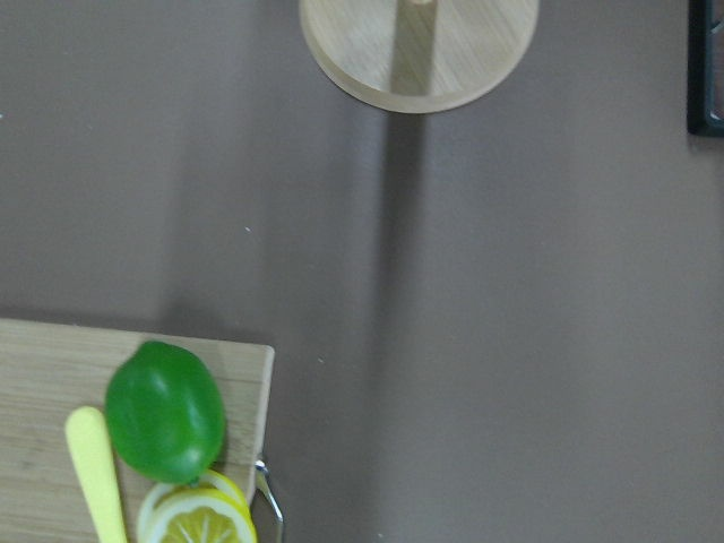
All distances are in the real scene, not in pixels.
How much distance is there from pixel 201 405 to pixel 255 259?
9.6 centimetres

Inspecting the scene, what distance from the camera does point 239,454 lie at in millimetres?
285

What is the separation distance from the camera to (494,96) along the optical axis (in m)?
0.326

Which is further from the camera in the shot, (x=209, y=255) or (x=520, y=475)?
(x=209, y=255)

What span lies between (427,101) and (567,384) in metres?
0.188

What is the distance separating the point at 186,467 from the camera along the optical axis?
9.83 inches

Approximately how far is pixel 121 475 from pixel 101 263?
0.411 feet

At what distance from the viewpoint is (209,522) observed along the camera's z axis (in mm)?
265

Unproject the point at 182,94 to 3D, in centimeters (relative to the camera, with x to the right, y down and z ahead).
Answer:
(-11.6, -11.2, 33.4)

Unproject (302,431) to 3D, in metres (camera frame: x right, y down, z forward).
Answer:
(-0.035, 0.093, 0.302)

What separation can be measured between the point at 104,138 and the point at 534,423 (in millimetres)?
315

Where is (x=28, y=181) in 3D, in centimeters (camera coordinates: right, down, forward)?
(-21.2, -5.6, 33.0)

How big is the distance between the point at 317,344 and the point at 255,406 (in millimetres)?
50

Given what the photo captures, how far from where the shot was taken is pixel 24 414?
0.955 ft

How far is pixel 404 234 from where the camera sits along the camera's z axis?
316mm

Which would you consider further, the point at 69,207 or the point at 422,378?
the point at 69,207

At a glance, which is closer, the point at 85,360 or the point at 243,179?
the point at 85,360

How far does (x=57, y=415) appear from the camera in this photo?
29.0 centimetres

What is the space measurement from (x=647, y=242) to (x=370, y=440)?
0.656ft

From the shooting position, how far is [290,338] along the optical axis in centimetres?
31.0

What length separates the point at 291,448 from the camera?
0.301 m
